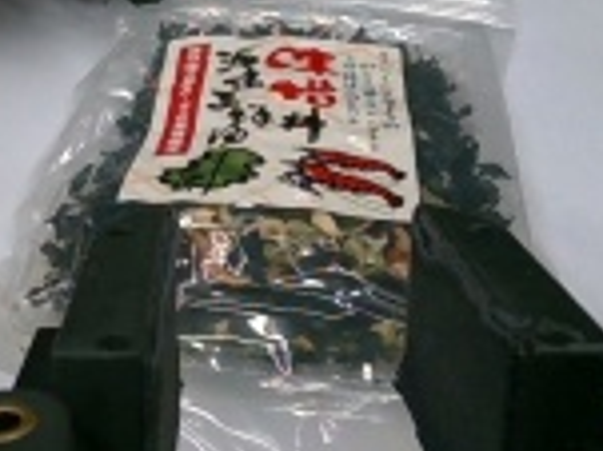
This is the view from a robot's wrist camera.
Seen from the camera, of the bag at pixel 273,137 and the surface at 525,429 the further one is the bag at pixel 273,137.
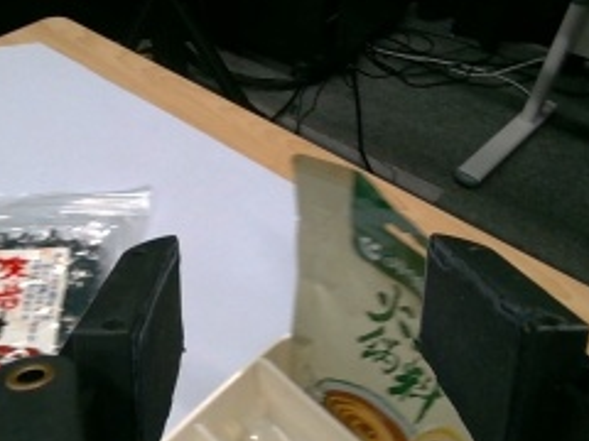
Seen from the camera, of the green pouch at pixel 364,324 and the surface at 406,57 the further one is the surface at 406,57.
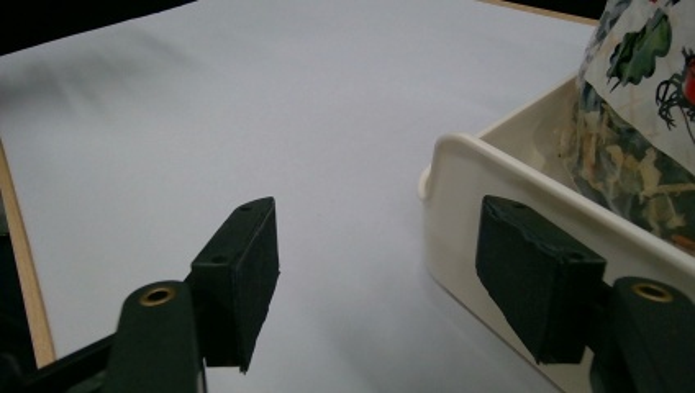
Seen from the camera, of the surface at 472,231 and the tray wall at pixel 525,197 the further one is the surface at 472,231.
